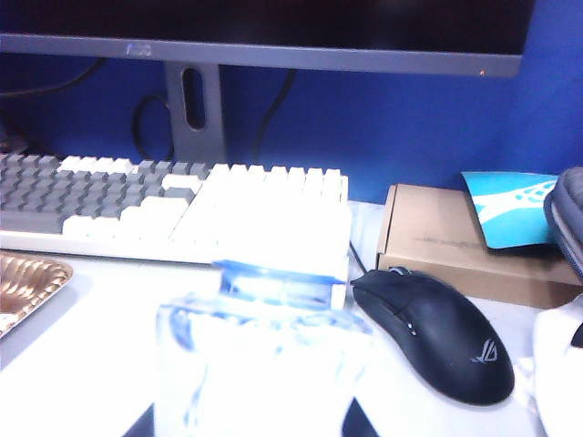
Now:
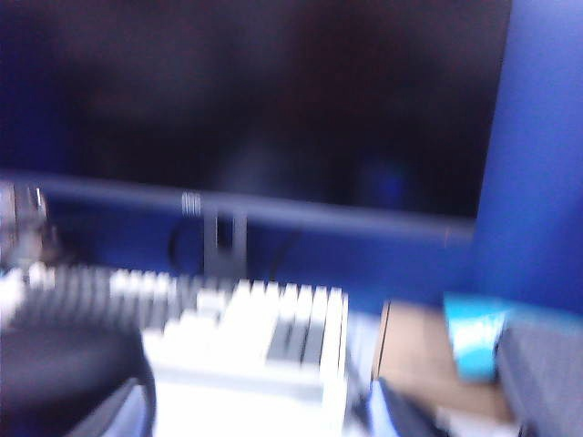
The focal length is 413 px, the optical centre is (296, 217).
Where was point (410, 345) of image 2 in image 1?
[423, 227]
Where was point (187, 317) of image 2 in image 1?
[149, 199]
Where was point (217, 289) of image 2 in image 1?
[188, 171]
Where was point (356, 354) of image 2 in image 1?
[357, 244]
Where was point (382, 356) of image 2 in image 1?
[390, 239]
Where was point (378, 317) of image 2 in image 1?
[382, 204]
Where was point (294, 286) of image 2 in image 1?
[283, 167]
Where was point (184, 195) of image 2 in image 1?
[130, 38]
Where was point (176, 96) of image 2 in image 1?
out of view
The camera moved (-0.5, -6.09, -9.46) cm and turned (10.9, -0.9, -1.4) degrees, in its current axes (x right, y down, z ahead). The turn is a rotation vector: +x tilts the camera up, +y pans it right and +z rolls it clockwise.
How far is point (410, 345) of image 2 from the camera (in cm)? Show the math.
In image 1: (423, 227)
Lens distortion: small
Without the rotation = (423, 227) rotated by (-10.9, 0.9, 1.4) degrees = (432, 311)
Parallax in y = 311 − 345 = -34 px
Pixels from centre = 311 − 217 = 94 px
Depth = (focal length × move down − pixels from centre × move ahead) ÷ parallax = (413 × (-6.09) − 94 × (-9.46)) ÷ (-34) = (-2515.17 − (-889.24)) ÷ (-34) = -1625.93 ÷ (-34) = 47.8 cm
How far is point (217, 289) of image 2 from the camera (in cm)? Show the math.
In image 1: (188, 171)
Lens distortion: small
Without the rotation = (188, 171) rotated by (-10.9, 0.9, 1.4) degrees = (195, 247)
Parallax in y = 247 − 289 = -42 px
Pixels from centre = 247 − 217 = 30 px
Depth = (focal length × move down − pixels from centre × move ahead) ÷ parallax = (413 × (-6.09) − 30 × (-9.46)) ÷ (-42) = (-2515.17 − (-283.8)) ÷ (-42) = -2231.37 ÷ (-42) = 53.1 cm
